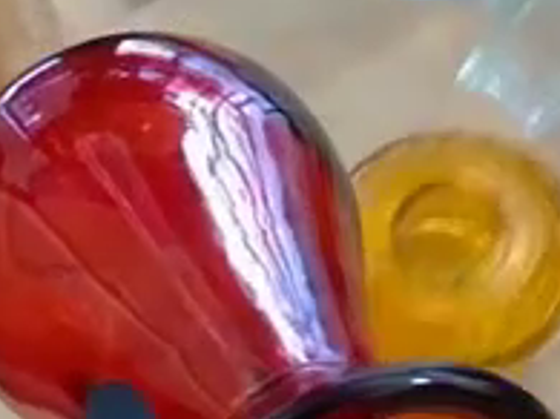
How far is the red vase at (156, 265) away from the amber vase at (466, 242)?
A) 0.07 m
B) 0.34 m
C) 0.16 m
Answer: C) 0.16 m
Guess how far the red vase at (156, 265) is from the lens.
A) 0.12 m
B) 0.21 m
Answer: A) 0.12 m
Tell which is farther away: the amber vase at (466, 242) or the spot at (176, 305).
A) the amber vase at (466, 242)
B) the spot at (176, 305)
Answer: A) the amber vase at (466, 242)
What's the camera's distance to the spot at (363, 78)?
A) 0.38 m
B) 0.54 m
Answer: A) 0.38 m
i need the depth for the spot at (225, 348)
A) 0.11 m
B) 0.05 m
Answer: A) 0.11 m
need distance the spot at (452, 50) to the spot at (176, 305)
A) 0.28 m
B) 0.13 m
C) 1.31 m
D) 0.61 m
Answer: A) 0.28 m
